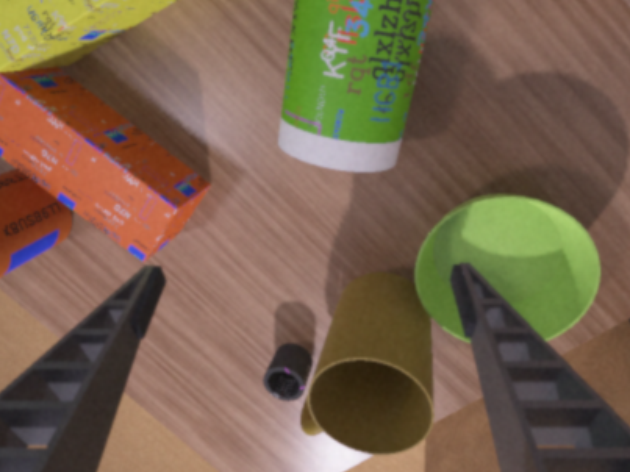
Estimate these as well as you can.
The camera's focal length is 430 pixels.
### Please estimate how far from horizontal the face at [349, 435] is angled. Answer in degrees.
around 90°

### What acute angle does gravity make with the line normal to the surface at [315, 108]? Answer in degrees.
around 17°

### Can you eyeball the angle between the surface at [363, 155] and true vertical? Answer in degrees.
around 59°

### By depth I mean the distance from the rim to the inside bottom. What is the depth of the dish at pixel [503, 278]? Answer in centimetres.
around 3cm

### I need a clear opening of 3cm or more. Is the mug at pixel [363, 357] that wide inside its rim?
yes

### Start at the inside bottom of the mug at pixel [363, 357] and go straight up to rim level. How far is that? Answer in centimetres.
around 8cm

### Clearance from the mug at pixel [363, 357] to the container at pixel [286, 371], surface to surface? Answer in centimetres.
around 1cm

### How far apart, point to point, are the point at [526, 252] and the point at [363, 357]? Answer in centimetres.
around 13cm

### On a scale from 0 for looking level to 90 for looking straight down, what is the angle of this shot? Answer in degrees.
around 61°

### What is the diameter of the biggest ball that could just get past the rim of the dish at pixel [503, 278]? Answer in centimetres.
around 10cm

